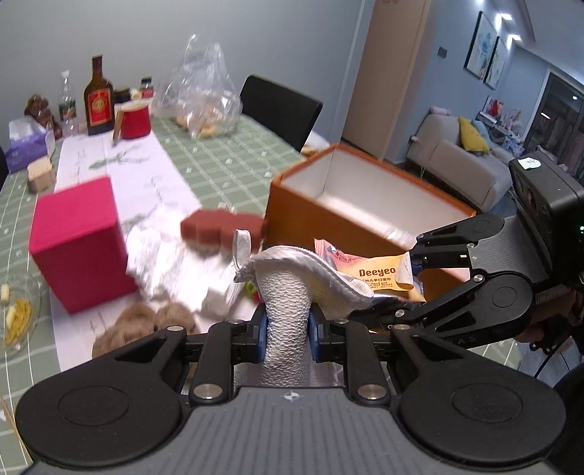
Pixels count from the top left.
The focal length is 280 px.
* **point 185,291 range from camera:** 0.340 m.
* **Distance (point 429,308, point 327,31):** 1.443 m.
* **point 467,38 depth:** 1.885 m.
